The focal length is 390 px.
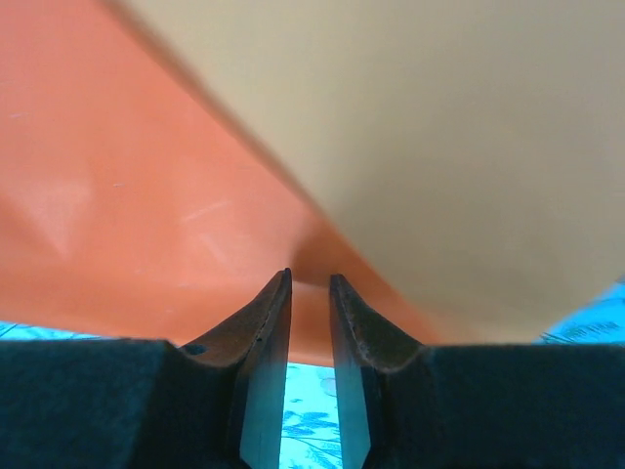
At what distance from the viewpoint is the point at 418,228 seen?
0.136 m

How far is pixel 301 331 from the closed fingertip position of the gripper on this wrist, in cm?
2.5

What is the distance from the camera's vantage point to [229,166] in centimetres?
14.4

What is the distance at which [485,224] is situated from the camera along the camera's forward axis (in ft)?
0.426

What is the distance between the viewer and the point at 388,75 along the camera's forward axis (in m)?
0.121

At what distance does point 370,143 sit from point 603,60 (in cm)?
6.9

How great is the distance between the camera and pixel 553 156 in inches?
4.64

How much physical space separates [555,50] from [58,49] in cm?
17.3

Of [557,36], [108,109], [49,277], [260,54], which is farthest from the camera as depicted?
[49,277]

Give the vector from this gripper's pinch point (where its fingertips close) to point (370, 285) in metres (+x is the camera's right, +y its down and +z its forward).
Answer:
(0.023, 0.001, -0.001)

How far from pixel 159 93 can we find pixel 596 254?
0.531 ft

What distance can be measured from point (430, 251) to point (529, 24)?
0.075 meters

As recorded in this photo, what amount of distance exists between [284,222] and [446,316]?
0.232 feet

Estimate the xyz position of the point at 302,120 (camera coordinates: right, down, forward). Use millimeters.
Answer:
(-4, -39, 133)

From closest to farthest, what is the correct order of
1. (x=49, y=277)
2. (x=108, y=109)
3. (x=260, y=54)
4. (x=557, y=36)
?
1. (x=557, y=36)
2. (x=260, y=54)
3. (x=108, y=109)
4. (x=49, y=277)

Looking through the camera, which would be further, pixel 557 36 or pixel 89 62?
pixel 89 62

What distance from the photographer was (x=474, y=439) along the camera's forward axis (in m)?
0.031

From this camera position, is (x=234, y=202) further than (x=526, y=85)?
Yes

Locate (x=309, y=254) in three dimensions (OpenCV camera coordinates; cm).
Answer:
(-0.2, 0.8, 14.8)

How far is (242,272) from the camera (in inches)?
6.20

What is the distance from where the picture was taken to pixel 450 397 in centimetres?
3.5

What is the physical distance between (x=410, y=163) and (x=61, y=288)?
0.174 metres

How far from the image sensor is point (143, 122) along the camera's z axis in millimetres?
148

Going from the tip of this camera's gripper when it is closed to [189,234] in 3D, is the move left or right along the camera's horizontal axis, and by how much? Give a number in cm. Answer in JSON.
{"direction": "left", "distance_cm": 4.9}

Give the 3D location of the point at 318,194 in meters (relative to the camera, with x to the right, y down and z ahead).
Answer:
(0.002, -0.014, 0.140)

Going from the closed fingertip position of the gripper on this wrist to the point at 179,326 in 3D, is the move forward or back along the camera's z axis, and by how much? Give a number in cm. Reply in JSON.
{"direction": "forward", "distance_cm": 2.8}
